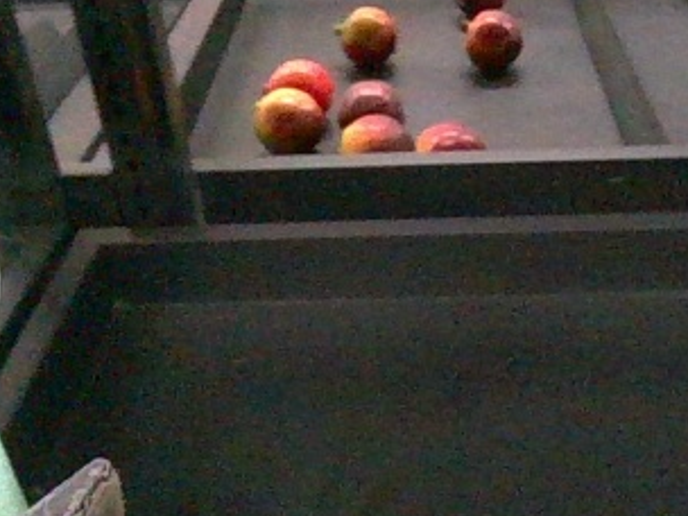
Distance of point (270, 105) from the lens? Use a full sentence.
Seen from the camera, point (270, 105) lies at a depth of 916mm.

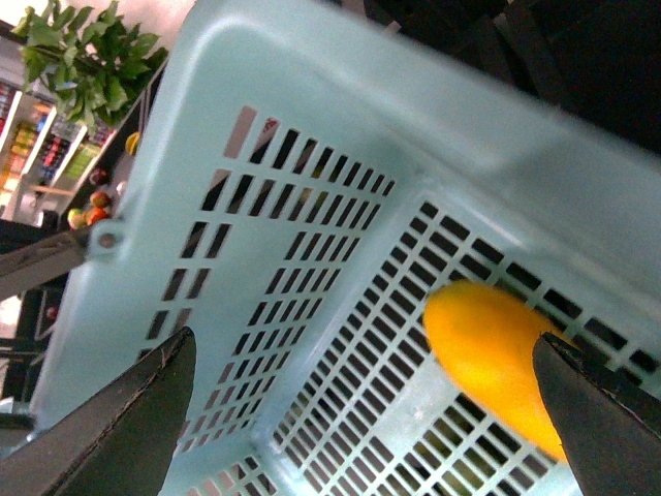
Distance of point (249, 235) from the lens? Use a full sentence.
Seen from the camera, point (249, 235) lies at a depth of 229mm.

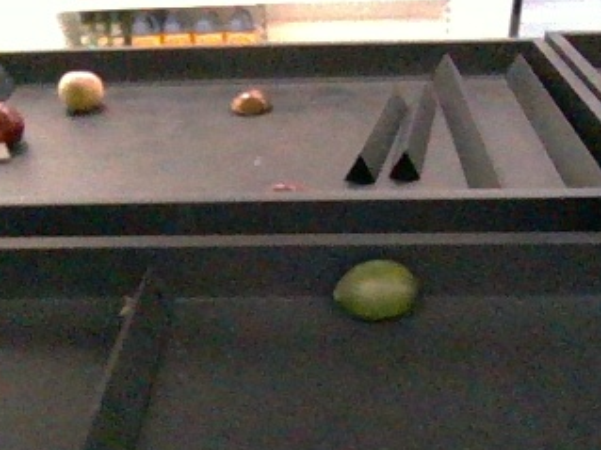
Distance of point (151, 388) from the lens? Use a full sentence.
Seen from the camera, point (151, 388) lies at a depth of 759mm.

